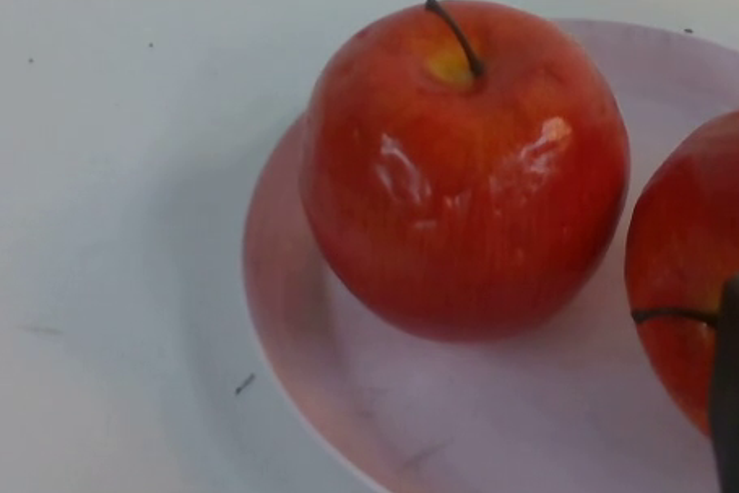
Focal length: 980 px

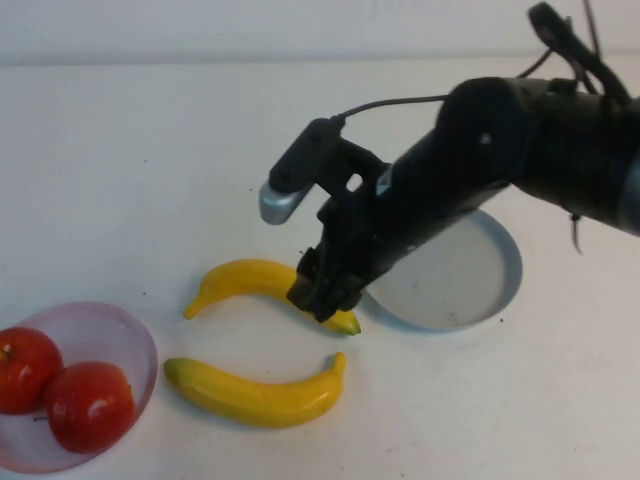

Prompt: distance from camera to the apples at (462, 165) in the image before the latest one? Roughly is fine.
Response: Roughly 206mm.

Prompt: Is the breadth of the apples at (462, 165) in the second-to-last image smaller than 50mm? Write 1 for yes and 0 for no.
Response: 0

